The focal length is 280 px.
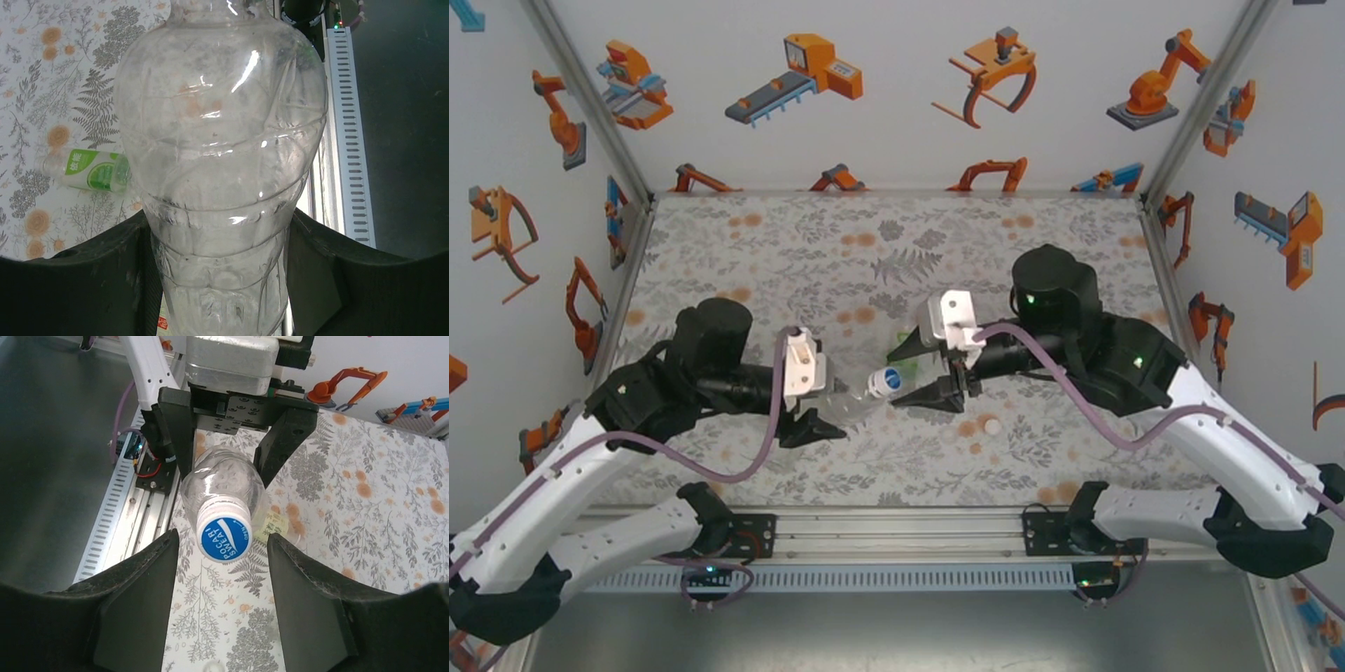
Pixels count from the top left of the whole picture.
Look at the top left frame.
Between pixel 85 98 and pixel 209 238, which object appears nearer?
pixel 209 238

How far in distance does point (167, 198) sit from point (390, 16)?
0.58 meters

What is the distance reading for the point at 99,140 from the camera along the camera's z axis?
1.513 feet

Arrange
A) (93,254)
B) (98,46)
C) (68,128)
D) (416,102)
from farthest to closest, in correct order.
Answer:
1. (98,46)
2. (68,128)
3. (416,102)
4. (93,254)

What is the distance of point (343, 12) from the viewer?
0.49 meters

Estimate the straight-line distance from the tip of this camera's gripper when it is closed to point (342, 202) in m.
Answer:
0.31

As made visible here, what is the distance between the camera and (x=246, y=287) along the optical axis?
0.09 m

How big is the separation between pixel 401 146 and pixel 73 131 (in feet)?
1.75

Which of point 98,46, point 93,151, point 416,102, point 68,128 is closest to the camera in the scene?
point 93,151

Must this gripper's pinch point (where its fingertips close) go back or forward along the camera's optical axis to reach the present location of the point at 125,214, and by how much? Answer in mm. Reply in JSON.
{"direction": "forward", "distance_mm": 275}

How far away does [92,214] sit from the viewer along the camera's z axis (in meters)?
0.43

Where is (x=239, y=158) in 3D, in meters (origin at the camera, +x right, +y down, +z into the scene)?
(0.005, -0.003, 0.076)

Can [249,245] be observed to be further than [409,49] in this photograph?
No

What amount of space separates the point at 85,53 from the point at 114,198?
28.8 cm

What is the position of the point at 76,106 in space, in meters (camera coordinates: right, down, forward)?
(-0.256, -0.109, 0.482)

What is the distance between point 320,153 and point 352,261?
1.267 ft

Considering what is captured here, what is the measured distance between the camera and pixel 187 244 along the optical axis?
84mm

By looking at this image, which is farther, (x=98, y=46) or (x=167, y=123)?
(x=98, y=46)

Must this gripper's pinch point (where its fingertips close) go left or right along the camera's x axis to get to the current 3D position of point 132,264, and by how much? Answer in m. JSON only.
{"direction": "left", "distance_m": 0.029}

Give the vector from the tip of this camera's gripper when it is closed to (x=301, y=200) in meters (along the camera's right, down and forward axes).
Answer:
(0.117, 0.028, 0.260)

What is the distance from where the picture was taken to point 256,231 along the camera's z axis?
83 mm

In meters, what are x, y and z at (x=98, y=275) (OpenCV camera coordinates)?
(-0.028, 0.025, 0.063)

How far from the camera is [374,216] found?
395 millimetres

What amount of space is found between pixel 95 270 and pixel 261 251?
49mm

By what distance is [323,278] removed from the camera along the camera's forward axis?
0.231 feet

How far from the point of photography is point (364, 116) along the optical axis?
435mm

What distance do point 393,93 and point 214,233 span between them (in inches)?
18.82
